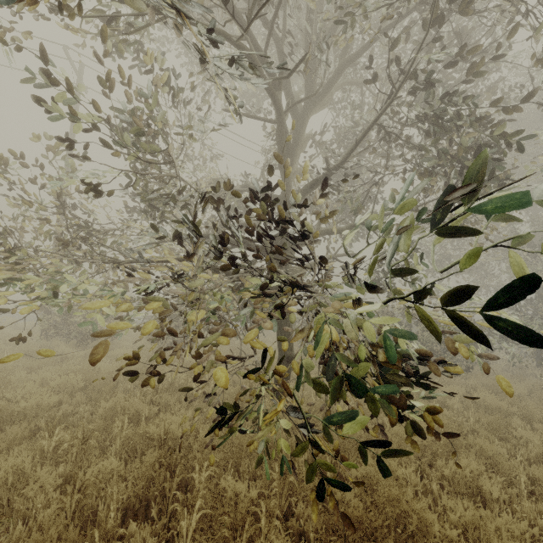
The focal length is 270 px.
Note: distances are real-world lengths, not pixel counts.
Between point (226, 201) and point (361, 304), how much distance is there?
30.9ft

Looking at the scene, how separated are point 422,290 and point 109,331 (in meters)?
2.22

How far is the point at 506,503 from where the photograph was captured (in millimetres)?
4188

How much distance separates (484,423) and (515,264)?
24.6 feet

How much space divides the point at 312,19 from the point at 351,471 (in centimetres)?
884

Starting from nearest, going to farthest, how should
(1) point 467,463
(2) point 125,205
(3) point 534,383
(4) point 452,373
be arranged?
1. (4) point 452,373
2. (1) point 467,463
3. (2) point 125,205
4. (3) point 534,383

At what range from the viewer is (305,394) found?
25.0 feet

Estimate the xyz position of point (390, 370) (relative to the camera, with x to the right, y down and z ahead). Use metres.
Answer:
(1.27, 1.05, 2.88)

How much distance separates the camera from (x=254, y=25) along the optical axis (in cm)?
973

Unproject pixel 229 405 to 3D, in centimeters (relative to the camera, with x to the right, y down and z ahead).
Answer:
(-50, 159, 321)

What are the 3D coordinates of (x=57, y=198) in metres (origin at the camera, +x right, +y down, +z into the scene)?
(-4.04, -1.38, 5.12)

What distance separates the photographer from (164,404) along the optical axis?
233 inches

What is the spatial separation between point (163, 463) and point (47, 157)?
5.49 m

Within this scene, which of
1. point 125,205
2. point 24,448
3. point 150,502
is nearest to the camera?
point 150,502

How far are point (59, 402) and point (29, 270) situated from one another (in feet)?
9.87

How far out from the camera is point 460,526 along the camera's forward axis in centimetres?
316

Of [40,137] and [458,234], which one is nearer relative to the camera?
[458,234]

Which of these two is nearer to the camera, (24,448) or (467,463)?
(24,448)

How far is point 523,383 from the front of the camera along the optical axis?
10.3m

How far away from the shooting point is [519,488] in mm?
4535

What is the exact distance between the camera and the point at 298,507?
3398 millimetres

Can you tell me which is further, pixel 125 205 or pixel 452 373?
pixel 125 205

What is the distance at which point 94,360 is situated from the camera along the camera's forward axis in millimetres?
1938
